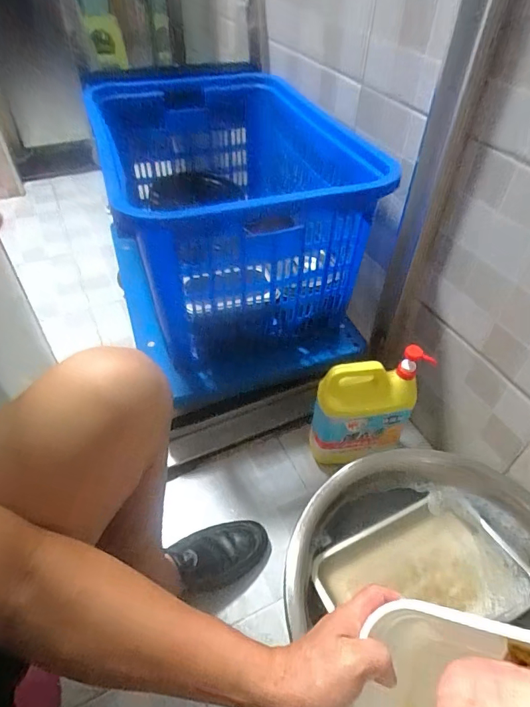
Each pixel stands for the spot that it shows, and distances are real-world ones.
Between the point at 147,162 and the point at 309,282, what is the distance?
662mm

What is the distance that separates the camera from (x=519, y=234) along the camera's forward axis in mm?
634

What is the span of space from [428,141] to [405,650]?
2.405ft

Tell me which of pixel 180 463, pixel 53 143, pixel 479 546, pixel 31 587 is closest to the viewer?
pixel 31 587

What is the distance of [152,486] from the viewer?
20.01 inches

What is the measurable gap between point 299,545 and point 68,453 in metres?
0.42

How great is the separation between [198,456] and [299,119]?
80.3 cm

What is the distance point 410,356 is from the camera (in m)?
0.76

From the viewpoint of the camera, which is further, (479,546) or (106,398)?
(479,546)

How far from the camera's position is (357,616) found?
0.39 metres

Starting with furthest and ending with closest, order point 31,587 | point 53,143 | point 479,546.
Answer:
point 53,143 → point 479,546 → point 31,587

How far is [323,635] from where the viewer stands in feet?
1.22

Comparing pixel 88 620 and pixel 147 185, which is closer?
pixel 88 620

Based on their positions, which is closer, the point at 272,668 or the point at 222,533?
the point at 272,668

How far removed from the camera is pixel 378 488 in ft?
2.58

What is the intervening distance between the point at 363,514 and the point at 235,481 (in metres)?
0.27

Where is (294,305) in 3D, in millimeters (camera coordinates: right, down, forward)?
(56, -92, 838)

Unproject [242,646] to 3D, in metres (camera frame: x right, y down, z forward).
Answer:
(-0.019, 0.246, 0.369)

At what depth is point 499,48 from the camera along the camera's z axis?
0.62 metres

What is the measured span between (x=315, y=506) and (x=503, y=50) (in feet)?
2.44

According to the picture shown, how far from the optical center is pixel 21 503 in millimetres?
413

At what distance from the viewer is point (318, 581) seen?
698 mm

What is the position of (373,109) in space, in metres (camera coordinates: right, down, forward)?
(0.213, -0.480, 0.863)
